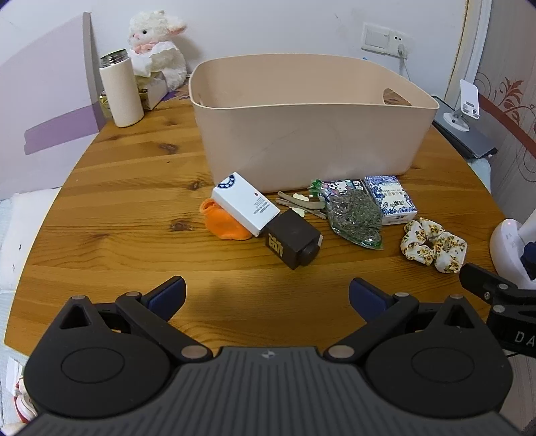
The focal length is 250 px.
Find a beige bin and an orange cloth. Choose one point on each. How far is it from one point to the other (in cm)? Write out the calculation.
Beige bin: at (312, 133), depth ≈ 21.9 cm
Orange cloth: at (222, 225), depth ≈ 23.8 cm
Difference across the image ≈ 11.9 cm
Depth difference = 23.8 - 21.9 = 1.9 cm
Total distance = √(difference across the image² + depth difference²) = √(11.9² + 1.9²) = 12.1 cm
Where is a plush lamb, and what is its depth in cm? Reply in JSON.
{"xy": [157, 50], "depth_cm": 43.0}
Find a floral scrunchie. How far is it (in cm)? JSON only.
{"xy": [432, 243], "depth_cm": 22.6}
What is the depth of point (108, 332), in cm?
6.0
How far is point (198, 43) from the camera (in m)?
0.538
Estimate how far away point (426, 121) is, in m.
0.232
